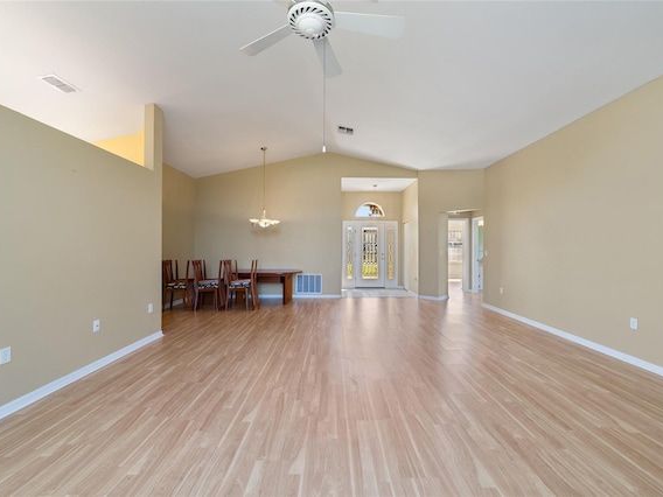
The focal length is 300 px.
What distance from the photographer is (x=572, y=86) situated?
3.15 meters

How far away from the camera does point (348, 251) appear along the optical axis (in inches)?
361

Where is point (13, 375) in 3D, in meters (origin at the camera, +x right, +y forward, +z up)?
(-2.29, 2.26, -0.92)

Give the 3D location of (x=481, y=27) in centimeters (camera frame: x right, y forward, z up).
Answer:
(131, 259, 192)

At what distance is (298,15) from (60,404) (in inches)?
128

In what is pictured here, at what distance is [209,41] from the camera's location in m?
3.01

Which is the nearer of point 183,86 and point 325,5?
point 325,5

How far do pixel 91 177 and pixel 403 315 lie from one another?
4729mm

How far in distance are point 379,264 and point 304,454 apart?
24.9 ft

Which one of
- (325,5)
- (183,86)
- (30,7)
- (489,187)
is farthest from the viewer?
(489,187)

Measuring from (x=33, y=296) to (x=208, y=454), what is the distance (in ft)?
6.28

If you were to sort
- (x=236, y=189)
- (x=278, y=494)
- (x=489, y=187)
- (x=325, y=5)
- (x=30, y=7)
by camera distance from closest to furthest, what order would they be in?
1. (x=278, y=494)
2. (x=325, y=5)
3. (x=30, y=7)
4. (x=489, y=187)
5. (x=236, y=189)

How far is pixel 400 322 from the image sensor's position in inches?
192

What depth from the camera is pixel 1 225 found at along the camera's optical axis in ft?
7.17

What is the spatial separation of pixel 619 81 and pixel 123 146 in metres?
6.41

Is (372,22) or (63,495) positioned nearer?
(63,495)

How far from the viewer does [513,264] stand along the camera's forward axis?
5.27 m

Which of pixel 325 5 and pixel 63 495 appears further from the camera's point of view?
pixel 325 5

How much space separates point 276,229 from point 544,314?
223 inches

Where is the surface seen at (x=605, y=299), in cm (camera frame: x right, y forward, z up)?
(318, 339, -59)

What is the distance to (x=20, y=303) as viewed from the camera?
7.60ft

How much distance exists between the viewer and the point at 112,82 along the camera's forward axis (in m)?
3.40

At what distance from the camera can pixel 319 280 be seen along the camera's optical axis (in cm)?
745
